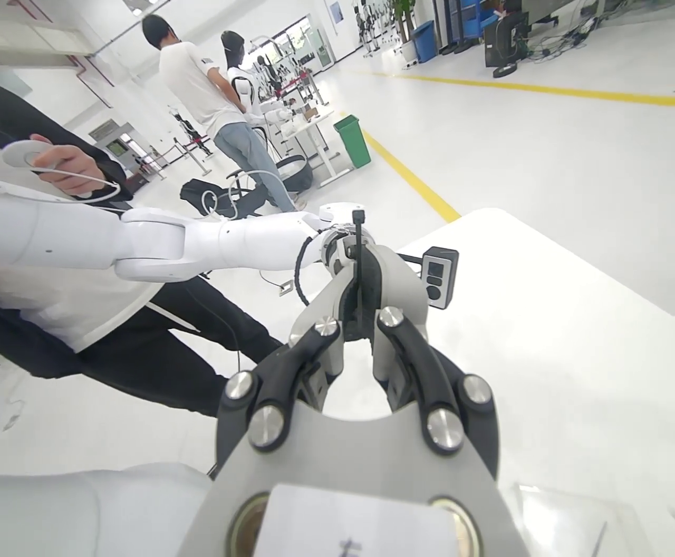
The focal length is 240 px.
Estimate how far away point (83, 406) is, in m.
1.93
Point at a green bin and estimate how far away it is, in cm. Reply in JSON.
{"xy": [348, 126], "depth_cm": 245.5}
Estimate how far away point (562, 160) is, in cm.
157.0
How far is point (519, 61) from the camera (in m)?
2.86
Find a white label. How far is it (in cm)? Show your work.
Pixel: (306, 521)
Endpoints: (263, 520), (453, 520)
Apparent span = 453 - 263 = 190 px
Physical span ≈ 3.7 cm
Depth = focal length × physical span / apparent span = 240 × 3.7 / 190 = 4.7 cm
